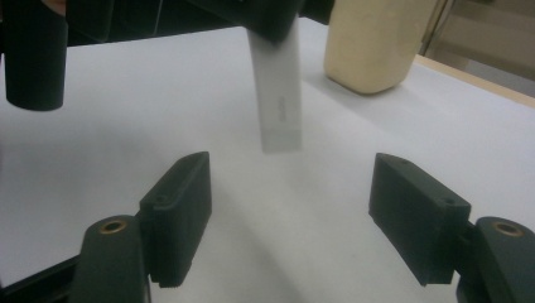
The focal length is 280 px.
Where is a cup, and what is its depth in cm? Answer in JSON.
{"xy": [371, 43], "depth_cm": 27.6}
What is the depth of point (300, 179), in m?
0.210
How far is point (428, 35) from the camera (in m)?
1.541
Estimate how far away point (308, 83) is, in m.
0.335
